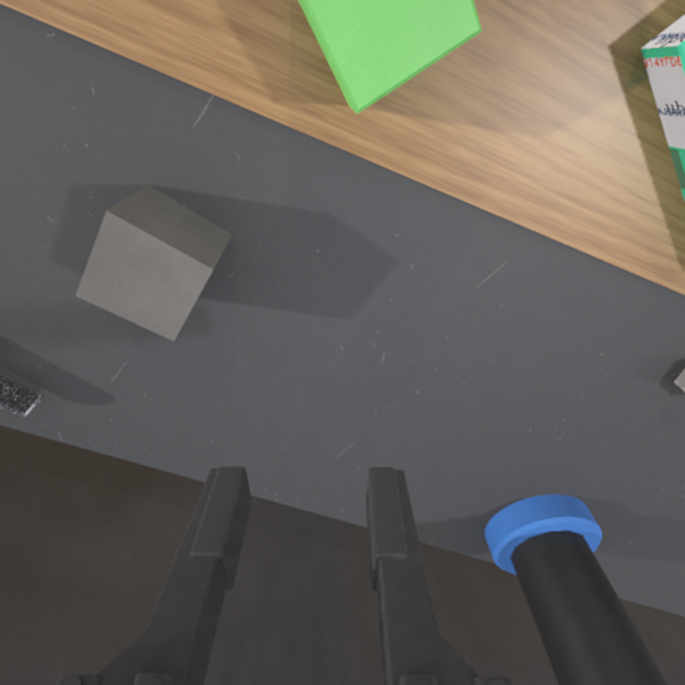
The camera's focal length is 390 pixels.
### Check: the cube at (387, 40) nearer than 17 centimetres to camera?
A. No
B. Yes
B.

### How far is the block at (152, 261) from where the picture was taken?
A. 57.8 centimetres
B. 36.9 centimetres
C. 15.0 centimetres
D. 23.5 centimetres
C.

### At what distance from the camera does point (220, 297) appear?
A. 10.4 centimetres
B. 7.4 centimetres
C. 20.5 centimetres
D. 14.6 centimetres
C.

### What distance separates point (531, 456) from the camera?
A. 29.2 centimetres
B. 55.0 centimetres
A.

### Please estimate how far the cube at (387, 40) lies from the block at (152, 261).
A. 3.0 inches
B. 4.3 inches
B.

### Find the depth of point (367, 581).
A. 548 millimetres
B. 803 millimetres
A.

